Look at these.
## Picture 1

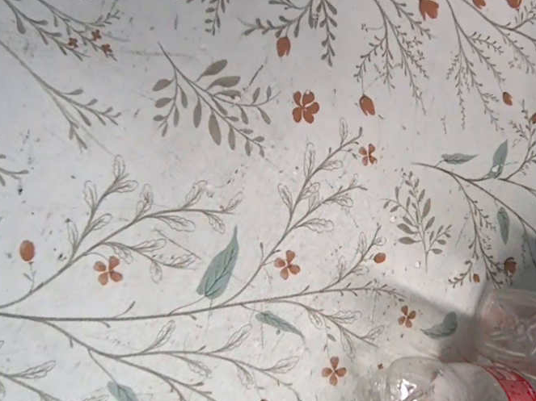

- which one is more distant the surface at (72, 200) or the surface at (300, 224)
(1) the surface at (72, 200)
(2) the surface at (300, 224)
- 2
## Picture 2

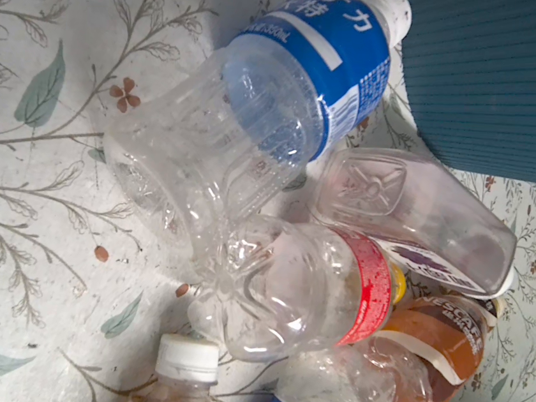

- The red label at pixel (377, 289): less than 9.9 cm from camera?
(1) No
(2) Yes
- 1
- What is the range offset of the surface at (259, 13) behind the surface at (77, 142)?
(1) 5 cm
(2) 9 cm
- 1
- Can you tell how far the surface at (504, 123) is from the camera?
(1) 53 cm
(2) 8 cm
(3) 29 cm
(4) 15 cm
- 3
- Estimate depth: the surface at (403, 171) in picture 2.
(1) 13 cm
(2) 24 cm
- 2
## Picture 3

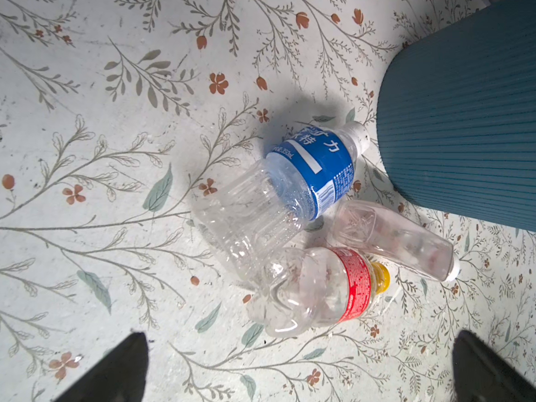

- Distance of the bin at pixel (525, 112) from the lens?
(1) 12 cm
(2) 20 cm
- 2
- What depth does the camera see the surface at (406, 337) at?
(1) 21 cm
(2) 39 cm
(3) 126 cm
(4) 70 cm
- 2
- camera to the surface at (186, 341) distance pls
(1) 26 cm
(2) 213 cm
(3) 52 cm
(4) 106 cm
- 1
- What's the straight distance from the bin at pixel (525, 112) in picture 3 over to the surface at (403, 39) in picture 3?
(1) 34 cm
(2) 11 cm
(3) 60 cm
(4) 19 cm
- 4
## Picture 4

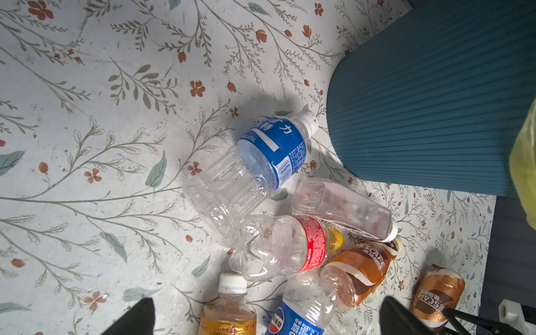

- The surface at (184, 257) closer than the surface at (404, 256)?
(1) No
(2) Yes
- 2
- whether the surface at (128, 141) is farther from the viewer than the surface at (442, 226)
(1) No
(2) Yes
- 1
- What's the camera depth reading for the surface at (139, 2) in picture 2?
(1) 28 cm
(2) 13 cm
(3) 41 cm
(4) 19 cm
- 4
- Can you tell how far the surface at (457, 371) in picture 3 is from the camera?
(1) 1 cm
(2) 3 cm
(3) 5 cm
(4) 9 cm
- 4
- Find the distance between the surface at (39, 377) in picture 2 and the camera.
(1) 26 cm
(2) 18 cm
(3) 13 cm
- 2
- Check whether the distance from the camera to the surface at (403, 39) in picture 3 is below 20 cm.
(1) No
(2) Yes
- 1
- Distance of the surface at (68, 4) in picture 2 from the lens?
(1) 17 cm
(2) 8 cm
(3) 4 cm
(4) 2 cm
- 1
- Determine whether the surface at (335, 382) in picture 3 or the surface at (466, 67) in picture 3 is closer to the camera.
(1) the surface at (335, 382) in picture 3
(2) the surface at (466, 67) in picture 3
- 2
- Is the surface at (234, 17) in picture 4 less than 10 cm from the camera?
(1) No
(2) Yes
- 1
